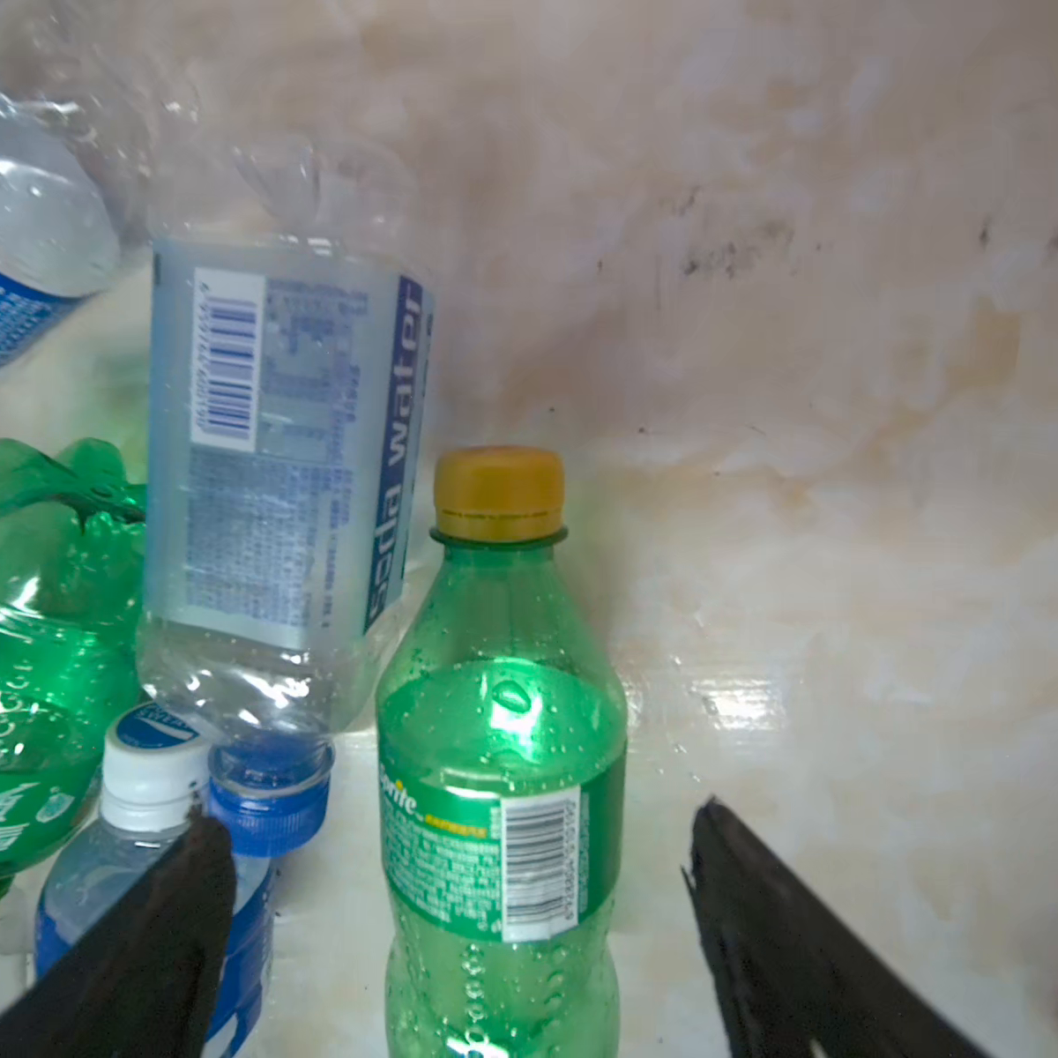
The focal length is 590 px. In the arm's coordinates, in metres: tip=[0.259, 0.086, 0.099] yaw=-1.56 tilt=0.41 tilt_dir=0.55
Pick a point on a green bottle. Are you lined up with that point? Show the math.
Green bottle: at (498, 689)
Going straight down, the gripper lands at: (487, 732)
Gap right in the picture: about 0.001 m
Gap up in the picture: about 0.007 m
Picture right, in the arm's axes = (cos(yaw), sin(yaw)) = (cos(-1.56), sin(-1.56)) = (0.011, -1.000)
Picture up, in the arm's axes = (-sin(yaw), cos(yaw)) = (1.000, 0.011)
Move = gap right * picture right + gap up * picture up = 0.001 * (0.011, -1.000) + 0.007 * (1.000, 0.011) = (0.007, -0.001) m
Goal = tip + move = (0.259, 0.086) + (0.007, -0.001) = (0.266, 0.085) m
Length of the move = sqrt(0.007^2 + (-0.001)^2) = 0.007 m
Lined up (within 0.02 m)? 0.007 < 0.02, so yes
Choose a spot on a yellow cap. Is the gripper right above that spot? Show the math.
Yellow cap: at (498, 487)
Going straight down, the gripper lands at: (487, 732)
Gap right in the picture: about 0.001 m
Gap up in the picture: about 0.049 m
Picture right, in the arm's axes = (cos(yaw), sin(yaw)) = (cos(-1.56), sin(-1.56)) = (0.011, -1.000)
Picture up, in the arm's axes = (-sin(yaw), cos(yaw)) = (1.000, 0.011)
Move = gap right * picture right + gap up * picture up = 0.001 * (0.011, -1.000) + 0.049 * (1.000, 0.011) = (0.049, 0.000) m
Goal = tip + move = (0.259, 0.086) + (0.049, 0.000) = (0.308, 0.086) m
Length of the move = sqrt(0.049^2 + 0.000^2) = 0.049 m
Lined up (within 0.02 m)? 0.049 >= 0.02, so no
